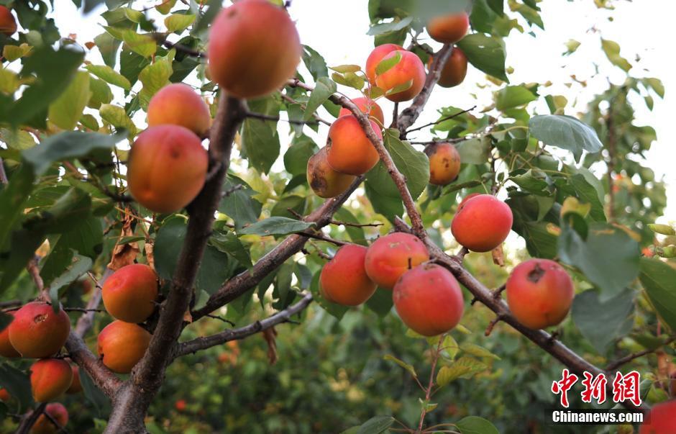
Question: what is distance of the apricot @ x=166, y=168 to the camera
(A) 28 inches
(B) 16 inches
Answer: (B)

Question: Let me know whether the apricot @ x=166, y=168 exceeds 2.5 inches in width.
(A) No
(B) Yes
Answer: (A)

